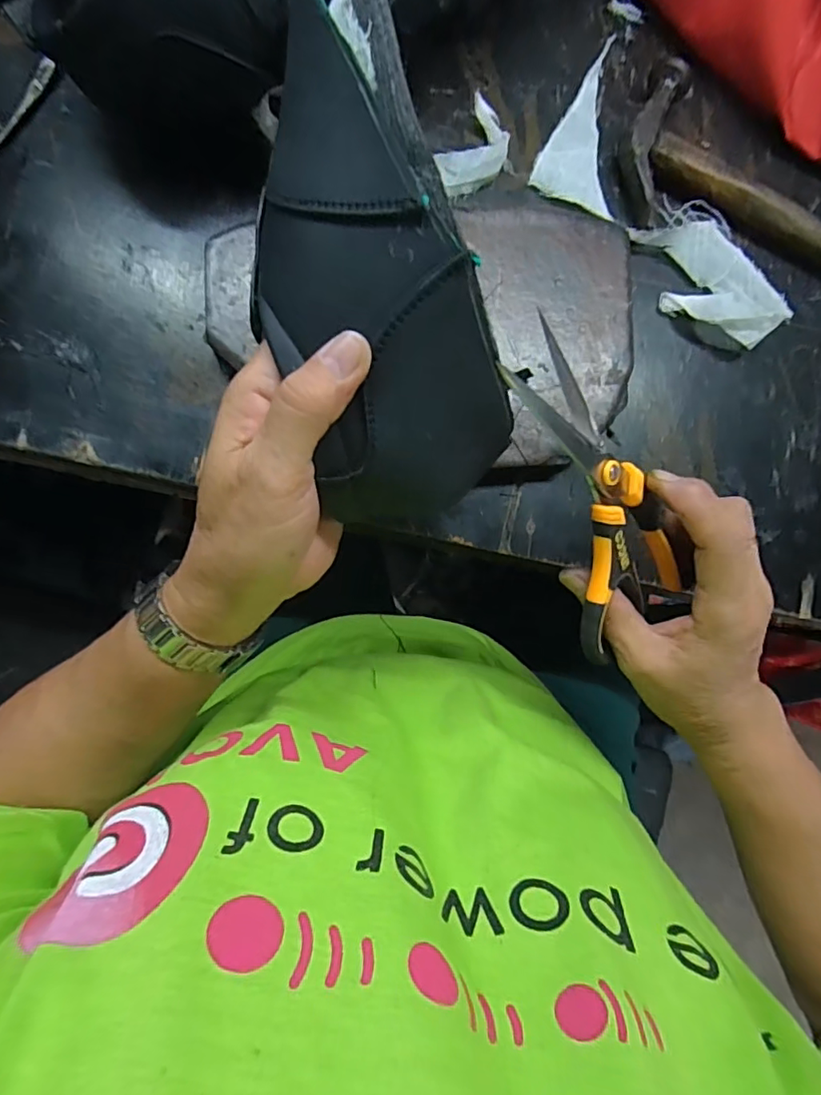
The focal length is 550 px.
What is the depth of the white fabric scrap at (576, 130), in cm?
38.4
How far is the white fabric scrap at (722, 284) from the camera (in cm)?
38.1
